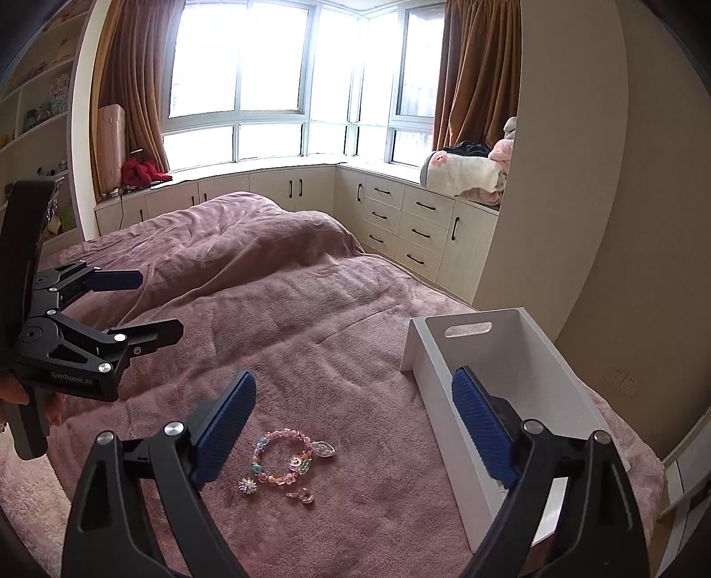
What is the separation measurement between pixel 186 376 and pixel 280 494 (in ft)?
0.718

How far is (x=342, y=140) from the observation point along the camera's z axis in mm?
2555

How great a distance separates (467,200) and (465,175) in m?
0.126

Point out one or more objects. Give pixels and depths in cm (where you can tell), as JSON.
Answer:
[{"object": "wall", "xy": [578, 222], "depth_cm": 60.8}, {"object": "white open box", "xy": [440, 400]}, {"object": "pastel bead bracelet", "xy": [282, 458]}, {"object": "clear heart charm", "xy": [323, 449]}]

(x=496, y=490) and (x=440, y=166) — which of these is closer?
(x=496, y=490)

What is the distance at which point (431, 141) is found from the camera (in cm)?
187.0

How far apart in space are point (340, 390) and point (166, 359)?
27.8cm

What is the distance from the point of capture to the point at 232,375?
14.12 inches

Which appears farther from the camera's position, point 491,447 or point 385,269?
point 385,269

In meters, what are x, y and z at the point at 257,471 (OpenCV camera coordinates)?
(-0.110, 0.195, 0.246)

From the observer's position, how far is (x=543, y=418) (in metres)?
0.278

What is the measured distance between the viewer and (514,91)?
1.107m

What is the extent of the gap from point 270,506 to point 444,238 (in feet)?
4.746

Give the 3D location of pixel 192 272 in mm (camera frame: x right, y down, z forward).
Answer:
(-342, -51, 500)

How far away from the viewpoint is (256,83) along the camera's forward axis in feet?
5.532

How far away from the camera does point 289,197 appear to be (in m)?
1.845

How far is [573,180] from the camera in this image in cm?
57.4

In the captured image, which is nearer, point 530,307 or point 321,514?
point 321,514
